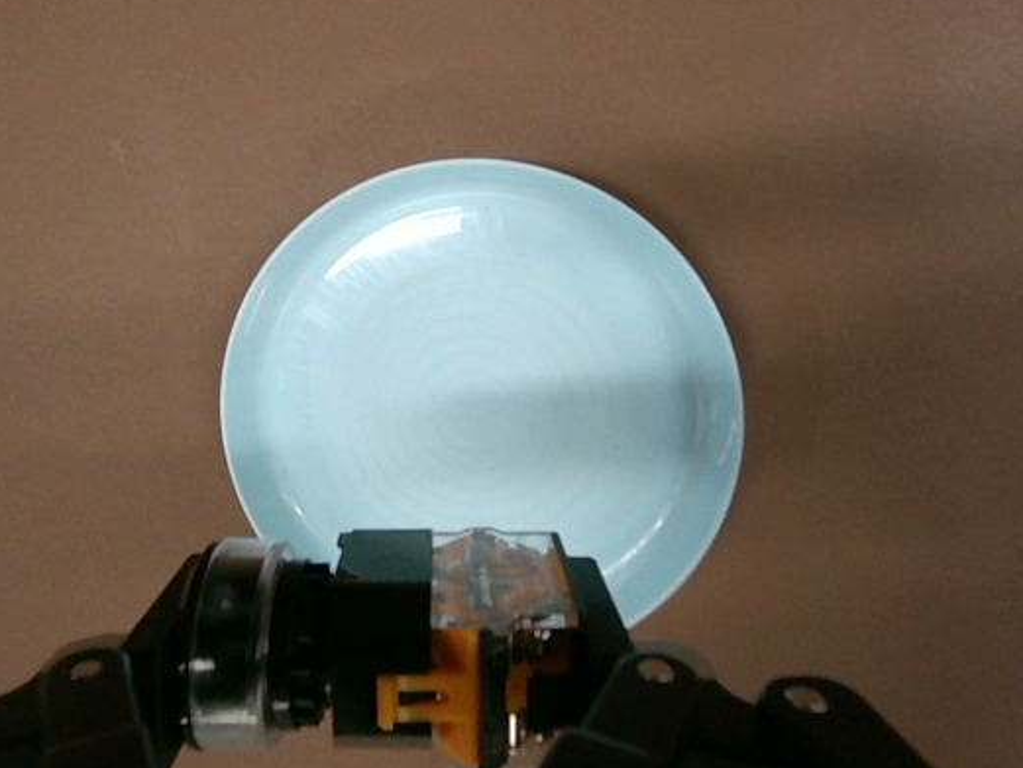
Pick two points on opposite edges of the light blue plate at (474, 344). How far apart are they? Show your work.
Actual size ≈ 18.0 cm
Opposite edges: (236, 324), (742, 426)
Apparent size = √((742 - 236)² + (426 - 324)²) = 516 px
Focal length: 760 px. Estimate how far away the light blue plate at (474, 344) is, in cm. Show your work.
Distance from the camera = focal length · actual size / apparent size = 760 · 18.0 / 516 = 26.5 cm
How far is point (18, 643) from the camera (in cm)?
33.7
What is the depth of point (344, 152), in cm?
28.0
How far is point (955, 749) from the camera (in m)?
0.28
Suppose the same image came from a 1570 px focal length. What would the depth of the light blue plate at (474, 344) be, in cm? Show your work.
Distance from the camera = focal length · actual size / apparent size = 1570 · 18.0 / 516 = 54.8 cm
